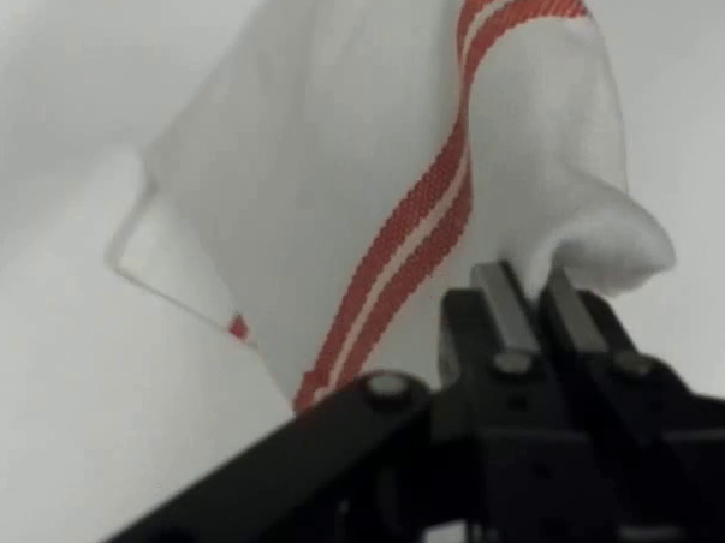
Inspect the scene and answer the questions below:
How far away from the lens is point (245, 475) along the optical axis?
0.104 metres

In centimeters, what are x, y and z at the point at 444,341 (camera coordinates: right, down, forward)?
(1.4, 1.2, 15.8)

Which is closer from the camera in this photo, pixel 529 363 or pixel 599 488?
pixel 599 488

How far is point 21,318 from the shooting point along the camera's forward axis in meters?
0.449

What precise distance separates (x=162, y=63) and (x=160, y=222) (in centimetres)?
8.0

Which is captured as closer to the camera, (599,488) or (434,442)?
(599,488)

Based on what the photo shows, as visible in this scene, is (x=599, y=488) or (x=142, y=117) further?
(x=142, y=117)

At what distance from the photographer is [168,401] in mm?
461

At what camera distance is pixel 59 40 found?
1.405 feet

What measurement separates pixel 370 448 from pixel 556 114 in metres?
0.094

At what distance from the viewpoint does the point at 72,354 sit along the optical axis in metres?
0.454

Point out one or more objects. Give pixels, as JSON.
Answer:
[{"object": "towel", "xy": [354, 83]}]

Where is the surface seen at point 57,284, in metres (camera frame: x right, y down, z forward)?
(-0.155, 0.006, 0.447)

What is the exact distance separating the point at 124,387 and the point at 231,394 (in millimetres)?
55

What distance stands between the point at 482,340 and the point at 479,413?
0.030 meters

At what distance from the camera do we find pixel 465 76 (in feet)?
0.614

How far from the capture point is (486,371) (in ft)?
0.426

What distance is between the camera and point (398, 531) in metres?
0.125
